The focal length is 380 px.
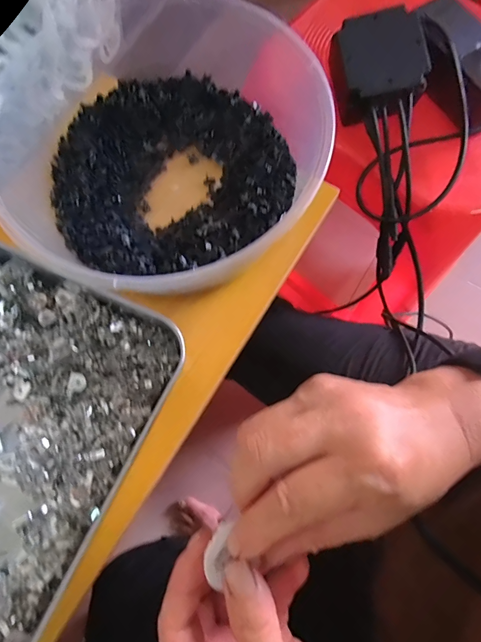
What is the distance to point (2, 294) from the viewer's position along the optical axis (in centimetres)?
29.1

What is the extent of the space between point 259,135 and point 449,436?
27.0 centimetres

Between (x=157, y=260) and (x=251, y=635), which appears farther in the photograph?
(x=157, y=260)

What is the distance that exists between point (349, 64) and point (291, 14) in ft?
3.505

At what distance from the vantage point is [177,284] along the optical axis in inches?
9.20

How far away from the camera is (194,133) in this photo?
338 mm

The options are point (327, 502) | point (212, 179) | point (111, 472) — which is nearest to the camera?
point (327, 502)

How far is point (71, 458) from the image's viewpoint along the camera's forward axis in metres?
0.264

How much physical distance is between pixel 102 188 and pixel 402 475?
300 mm

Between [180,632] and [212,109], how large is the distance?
0.370 m

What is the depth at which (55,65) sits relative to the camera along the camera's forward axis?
320 mm

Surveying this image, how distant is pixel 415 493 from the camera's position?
0.161m

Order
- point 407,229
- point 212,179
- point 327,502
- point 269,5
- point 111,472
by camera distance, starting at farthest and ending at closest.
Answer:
point 269,5 → point 407,229 → point 212,179 → point 111,472 → point 327,502

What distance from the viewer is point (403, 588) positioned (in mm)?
245

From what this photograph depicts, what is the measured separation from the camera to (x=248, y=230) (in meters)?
0.295

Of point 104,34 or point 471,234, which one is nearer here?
point 104,34

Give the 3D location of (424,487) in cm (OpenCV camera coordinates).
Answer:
(7.9, 7.2, 16.5)

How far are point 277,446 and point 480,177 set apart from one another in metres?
0.372

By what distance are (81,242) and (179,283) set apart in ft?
0.374

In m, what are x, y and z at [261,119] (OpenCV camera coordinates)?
(0.018, -0.176, 0.332)

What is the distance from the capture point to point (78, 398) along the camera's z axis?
273mm

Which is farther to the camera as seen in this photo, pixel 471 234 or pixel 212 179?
pixel 471 234

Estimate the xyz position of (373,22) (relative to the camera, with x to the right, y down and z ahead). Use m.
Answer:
(0.122, -0.274, 0.352)
